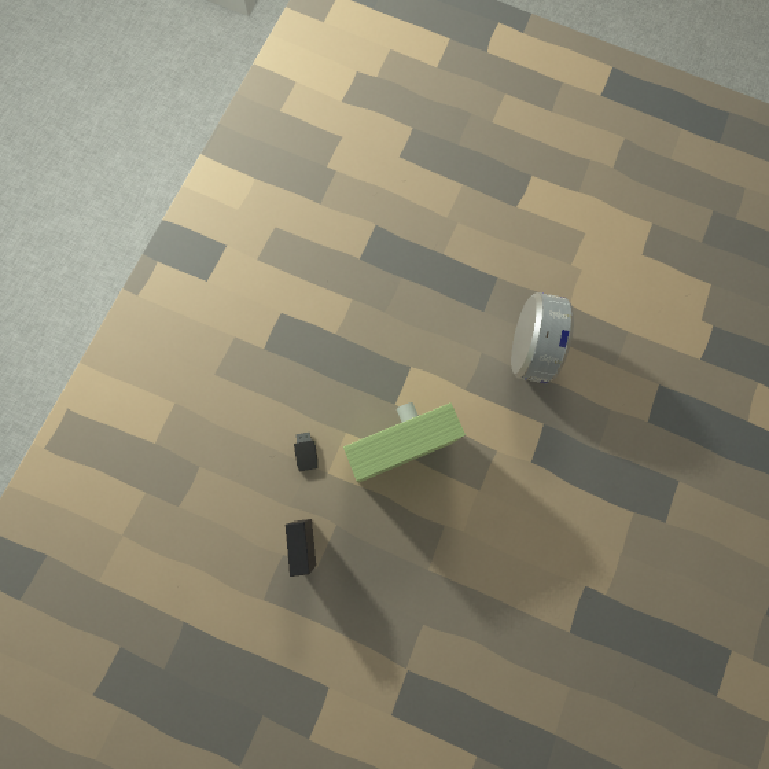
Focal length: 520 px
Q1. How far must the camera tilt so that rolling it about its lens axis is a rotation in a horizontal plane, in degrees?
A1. 12

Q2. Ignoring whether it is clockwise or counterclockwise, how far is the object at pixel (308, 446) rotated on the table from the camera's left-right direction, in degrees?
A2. 79

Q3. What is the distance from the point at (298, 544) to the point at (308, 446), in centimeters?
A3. 10

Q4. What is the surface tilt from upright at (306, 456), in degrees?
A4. 90

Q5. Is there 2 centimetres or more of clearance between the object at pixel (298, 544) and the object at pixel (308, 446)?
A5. yes

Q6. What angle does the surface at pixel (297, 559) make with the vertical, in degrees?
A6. 90

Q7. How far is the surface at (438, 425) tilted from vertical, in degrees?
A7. 90

